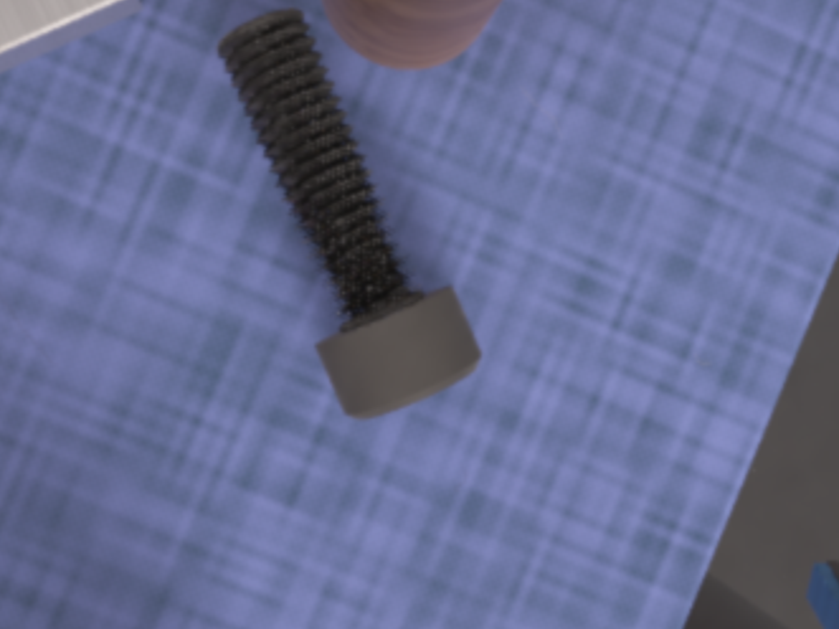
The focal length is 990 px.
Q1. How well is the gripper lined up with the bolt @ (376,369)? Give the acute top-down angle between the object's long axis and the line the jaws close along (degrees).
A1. ~65°

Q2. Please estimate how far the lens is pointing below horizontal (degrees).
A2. ~83°

